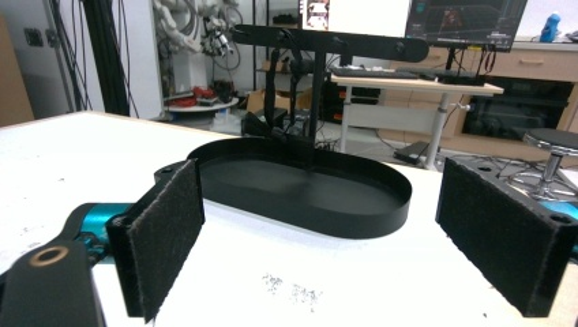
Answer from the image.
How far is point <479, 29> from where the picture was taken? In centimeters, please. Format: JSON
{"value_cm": 154.9}
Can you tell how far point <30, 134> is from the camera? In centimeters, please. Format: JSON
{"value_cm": 55.2}
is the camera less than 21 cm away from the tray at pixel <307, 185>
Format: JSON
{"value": false}
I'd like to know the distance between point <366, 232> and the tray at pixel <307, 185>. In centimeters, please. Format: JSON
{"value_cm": 12.4}
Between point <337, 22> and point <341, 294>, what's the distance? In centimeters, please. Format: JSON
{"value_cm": 170.8}
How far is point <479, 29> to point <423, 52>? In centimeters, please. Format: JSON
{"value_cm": 161.5}
